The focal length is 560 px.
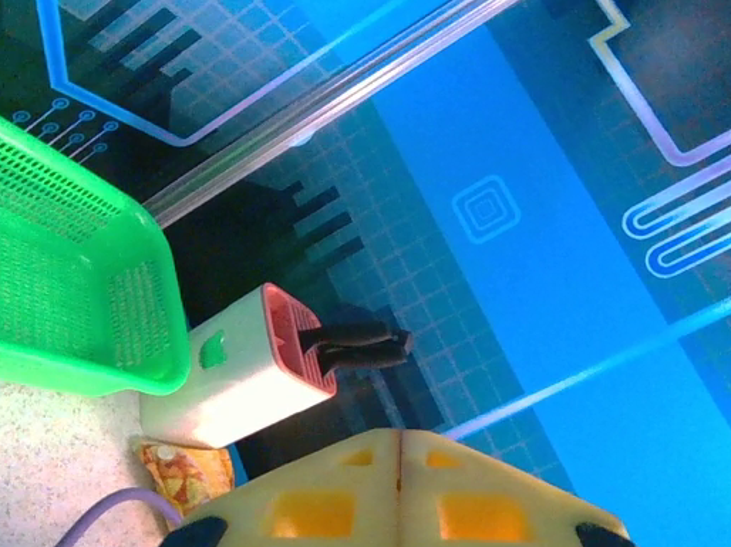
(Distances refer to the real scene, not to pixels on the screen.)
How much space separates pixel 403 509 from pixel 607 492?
2.267ft

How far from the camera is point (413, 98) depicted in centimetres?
78.1

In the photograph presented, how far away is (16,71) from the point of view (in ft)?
1.870

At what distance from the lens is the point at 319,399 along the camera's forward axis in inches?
26.76

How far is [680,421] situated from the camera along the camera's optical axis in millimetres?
629

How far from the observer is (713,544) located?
0.608 meters

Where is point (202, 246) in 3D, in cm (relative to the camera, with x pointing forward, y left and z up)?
(88.8, 25.7, 4.3)

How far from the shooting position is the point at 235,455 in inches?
31.61

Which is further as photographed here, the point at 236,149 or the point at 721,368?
the point at 236,149

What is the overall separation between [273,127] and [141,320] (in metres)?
0.334

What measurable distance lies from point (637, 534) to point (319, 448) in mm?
416

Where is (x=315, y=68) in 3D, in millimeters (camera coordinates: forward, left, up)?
(763, 70, 284)

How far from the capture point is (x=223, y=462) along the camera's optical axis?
70.5 cm

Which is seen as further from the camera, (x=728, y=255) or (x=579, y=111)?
(x=579, y=111)

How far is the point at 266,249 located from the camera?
84.8 cm

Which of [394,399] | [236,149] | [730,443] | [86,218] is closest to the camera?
[730,443]

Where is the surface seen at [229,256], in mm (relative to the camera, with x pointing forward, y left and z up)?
(869, 210, 27)

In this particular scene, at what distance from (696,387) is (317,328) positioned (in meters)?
0.450

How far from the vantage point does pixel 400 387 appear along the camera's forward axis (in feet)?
2.477

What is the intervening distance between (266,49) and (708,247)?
0.589 m

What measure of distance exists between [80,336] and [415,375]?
1.355 ft

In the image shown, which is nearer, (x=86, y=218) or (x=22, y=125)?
(x=22, y=125)

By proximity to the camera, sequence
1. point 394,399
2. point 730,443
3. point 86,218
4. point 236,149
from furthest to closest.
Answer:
point 236,149
point 394,399
point 86,218
point 730,443
